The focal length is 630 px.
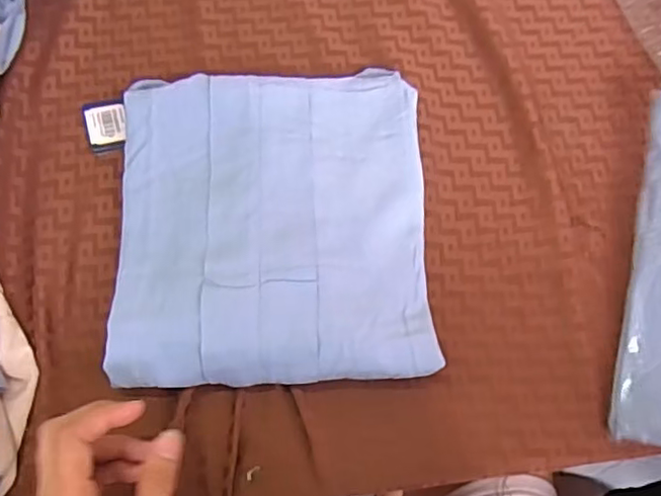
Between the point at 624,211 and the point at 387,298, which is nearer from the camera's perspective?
the point at 387,298

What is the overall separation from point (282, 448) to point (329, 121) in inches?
10.17

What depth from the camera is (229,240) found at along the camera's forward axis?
1.484ft

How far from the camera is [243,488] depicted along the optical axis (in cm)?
42.4

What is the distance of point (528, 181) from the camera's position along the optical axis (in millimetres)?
533

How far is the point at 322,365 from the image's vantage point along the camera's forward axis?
424mm

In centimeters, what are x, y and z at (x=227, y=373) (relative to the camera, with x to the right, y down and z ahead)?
(-7.1, 8.7, 42.3)

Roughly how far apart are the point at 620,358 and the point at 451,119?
23.7 cm

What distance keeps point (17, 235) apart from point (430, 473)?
1.178ft

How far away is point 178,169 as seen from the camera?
0.493m

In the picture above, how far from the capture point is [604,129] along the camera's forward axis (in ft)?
1.839

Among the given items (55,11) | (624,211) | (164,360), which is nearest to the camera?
(164,360)

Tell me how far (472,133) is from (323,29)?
0.535 ft

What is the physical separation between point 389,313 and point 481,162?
17.3 cm

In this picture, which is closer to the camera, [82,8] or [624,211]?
[624,211]

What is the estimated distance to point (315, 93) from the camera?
1.738 ft

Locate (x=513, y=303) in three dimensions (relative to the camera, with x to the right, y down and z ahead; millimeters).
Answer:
(140, 44, 491)

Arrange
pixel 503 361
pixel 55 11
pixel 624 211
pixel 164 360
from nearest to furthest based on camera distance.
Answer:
pixel 164 360 → pixel 503 361 → pixel 624 211 → pixel 55 11

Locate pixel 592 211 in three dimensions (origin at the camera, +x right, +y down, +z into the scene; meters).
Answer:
(0.211, -0.027, 0.529)

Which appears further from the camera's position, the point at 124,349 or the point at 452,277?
the point at 452,277

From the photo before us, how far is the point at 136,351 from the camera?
420 mm

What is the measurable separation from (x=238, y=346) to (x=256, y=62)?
0.903ft

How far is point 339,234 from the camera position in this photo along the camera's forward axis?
46.7 centimetres
